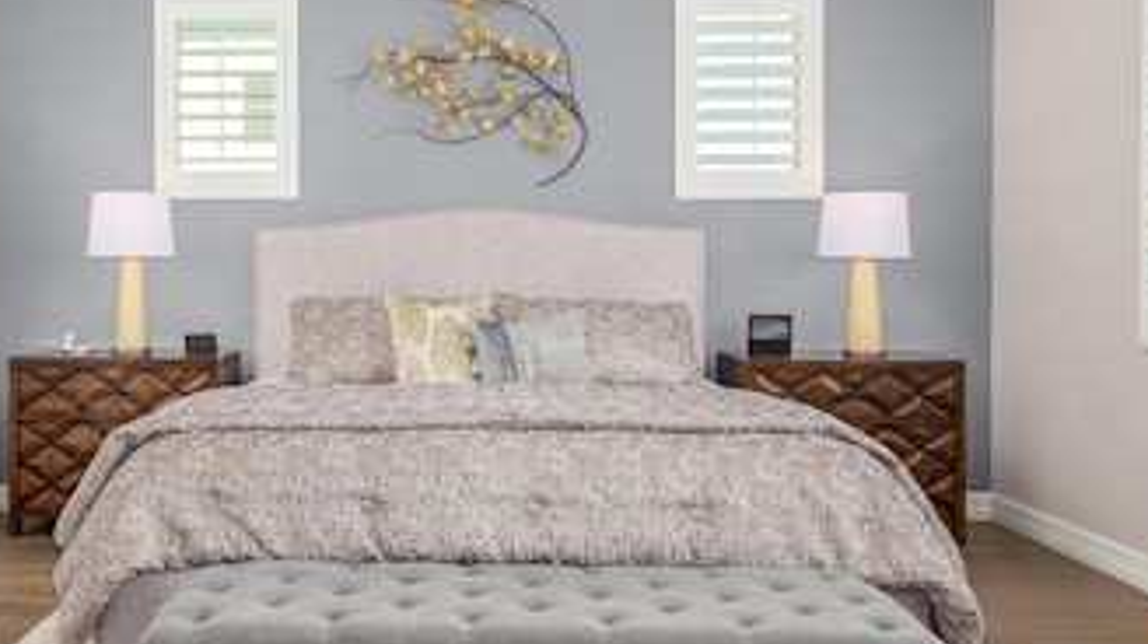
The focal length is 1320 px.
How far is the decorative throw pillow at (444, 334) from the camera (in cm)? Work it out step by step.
Edge pixels: (386, 313), (492, 313)
Physical span ~ 37.6 cm
Apparent span = 492 - 386 = 106 px
Distance = focal length * physical span / apparent span = 1320 * 37.6 / 106 = 468.2 cm
